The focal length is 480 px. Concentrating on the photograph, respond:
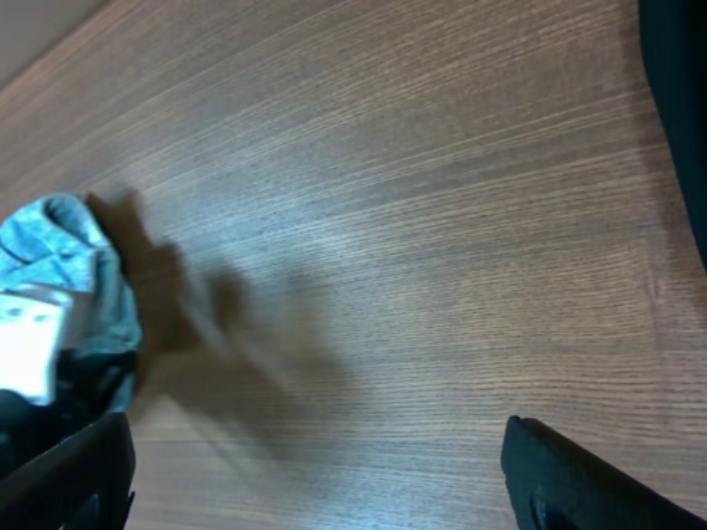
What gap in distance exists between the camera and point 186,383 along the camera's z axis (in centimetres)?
39.6

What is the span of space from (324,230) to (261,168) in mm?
68

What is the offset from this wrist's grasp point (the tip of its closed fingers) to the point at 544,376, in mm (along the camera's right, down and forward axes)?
(109, 26, 172)

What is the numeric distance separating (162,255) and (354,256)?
0.181 metres

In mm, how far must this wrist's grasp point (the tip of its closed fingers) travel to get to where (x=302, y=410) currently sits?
259

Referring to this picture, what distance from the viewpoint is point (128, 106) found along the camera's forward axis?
398 millimetres

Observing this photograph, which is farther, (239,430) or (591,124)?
(239,430)

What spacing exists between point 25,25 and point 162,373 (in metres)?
0.326

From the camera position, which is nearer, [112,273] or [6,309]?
[6,309]

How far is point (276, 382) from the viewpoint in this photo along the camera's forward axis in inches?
13.84

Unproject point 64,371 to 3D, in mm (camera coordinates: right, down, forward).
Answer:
(-197, 73, 313)

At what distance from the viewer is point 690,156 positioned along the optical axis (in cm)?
21.8

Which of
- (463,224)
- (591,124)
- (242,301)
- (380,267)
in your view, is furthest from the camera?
(242,301)

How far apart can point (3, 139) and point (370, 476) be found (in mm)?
508

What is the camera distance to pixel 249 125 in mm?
342

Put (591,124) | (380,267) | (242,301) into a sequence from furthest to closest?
(242,301) → (380,267) → (591,124)

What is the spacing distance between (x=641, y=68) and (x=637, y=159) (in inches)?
1.70

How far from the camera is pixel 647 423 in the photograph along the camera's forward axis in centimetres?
24.6

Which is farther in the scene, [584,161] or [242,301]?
[242,301]

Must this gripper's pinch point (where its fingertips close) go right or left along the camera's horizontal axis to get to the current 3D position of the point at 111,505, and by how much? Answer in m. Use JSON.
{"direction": "left", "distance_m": 0.038}

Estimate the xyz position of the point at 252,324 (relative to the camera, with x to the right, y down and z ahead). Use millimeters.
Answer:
(-76, 45, 357)

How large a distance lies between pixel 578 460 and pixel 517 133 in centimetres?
21.9

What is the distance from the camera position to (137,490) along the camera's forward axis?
1.443 feet

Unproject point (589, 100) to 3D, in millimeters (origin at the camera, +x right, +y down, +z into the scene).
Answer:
(118, -82, 244)

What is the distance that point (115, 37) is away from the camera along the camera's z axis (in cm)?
39.7

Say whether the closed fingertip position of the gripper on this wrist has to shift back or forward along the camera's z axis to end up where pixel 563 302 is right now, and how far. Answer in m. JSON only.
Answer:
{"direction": "forward", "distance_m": 0.164}

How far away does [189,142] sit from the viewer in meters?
0.369
